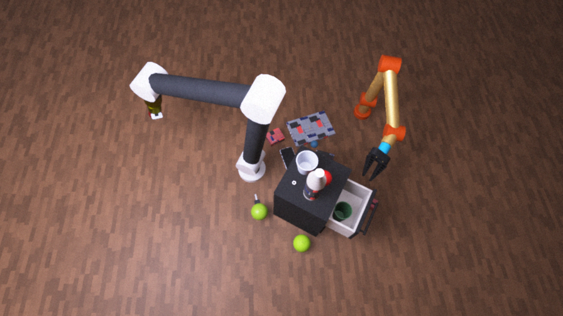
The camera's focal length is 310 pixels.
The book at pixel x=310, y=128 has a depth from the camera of 1.65 m.
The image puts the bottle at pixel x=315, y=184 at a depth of 1.03 m.
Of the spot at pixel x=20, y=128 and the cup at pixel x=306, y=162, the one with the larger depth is the spot at pixel x=20, y=128.
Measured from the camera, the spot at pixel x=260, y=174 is 1.51 m away.
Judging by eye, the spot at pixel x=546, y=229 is 1.48 m from the camera.
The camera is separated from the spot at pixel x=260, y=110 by 0.90 m.
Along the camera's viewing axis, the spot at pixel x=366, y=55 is 1.89 m out.
